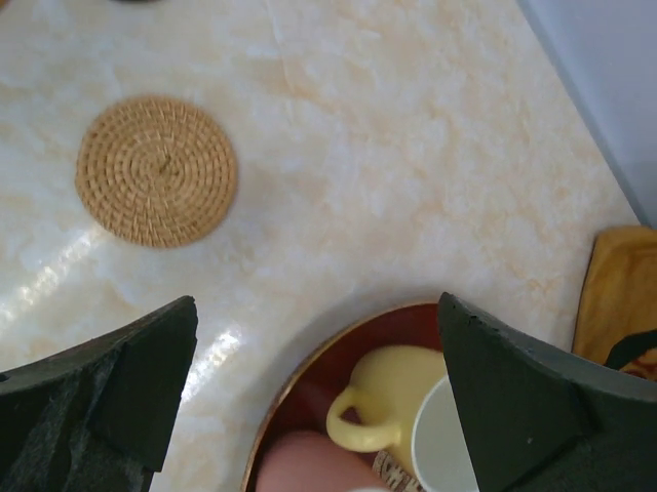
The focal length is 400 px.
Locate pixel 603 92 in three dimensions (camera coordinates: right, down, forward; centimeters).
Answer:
(30.3, -17.3, 43.8)

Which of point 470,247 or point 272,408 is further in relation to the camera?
point 470,247

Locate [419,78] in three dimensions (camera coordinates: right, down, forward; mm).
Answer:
(79, -149, 348)

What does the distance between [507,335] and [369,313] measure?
0.233m

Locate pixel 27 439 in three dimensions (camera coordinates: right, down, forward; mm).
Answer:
(-48, 30, 63)

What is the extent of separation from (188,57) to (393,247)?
0.210 meters

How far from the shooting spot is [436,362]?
0.252 m

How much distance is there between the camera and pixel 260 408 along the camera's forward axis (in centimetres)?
29.8

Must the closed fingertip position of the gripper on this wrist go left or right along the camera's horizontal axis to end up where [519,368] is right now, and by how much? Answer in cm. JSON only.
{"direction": "right", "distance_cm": 4.6}

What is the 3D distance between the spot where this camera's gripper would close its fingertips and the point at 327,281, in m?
0.168

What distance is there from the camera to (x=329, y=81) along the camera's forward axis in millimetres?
314

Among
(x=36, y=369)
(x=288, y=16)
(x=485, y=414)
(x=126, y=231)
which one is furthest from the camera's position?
(x=288, y=16)

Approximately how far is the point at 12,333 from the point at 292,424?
0.626ft

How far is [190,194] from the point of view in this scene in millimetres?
271

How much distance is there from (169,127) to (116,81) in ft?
0.139

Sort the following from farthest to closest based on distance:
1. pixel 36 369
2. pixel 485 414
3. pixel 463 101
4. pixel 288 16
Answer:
1. pixel 463 101
2. pixel 288 16
3. pixel 485 414
4. pixel 36 369

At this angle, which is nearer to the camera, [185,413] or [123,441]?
[123,441]

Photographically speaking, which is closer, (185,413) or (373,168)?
(185,413)

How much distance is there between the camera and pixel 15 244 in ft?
0.776

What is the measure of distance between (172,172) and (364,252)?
0.157 meters

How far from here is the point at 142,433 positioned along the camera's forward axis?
10.3cm

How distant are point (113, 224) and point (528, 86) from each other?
0.397 metres

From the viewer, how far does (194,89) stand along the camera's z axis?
0.901ft

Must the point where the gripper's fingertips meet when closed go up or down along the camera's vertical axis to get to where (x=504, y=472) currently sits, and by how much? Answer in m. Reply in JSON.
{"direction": "down", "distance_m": 0.033}

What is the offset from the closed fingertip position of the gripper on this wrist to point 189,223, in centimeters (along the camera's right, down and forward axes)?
(-9.0, -3.7, 12.2)

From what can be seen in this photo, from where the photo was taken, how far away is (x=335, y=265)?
1.048 ft

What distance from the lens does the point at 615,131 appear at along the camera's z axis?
46.0 centimetres
